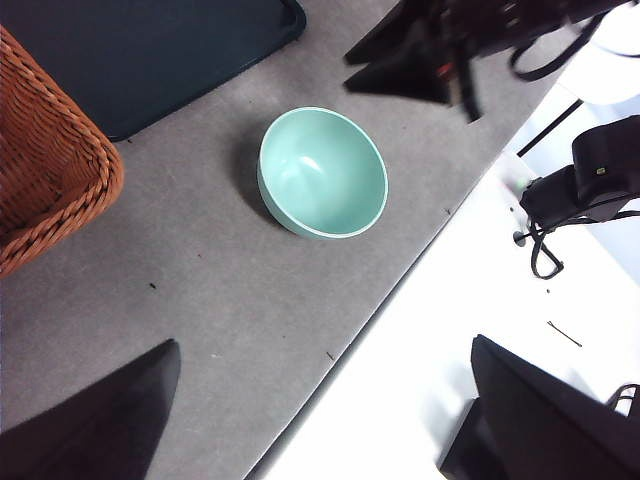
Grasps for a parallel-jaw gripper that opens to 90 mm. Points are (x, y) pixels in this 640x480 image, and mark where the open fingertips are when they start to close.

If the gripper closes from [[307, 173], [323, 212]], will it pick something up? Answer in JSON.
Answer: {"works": false, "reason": "misses"}

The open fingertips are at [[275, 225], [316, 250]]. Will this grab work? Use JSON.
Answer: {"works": false, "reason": "too_narrow"}

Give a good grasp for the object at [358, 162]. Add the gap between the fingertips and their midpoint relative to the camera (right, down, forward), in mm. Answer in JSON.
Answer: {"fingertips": [[232, 140], [291, 170]], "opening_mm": 57, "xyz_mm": [-57, -75, 401]}

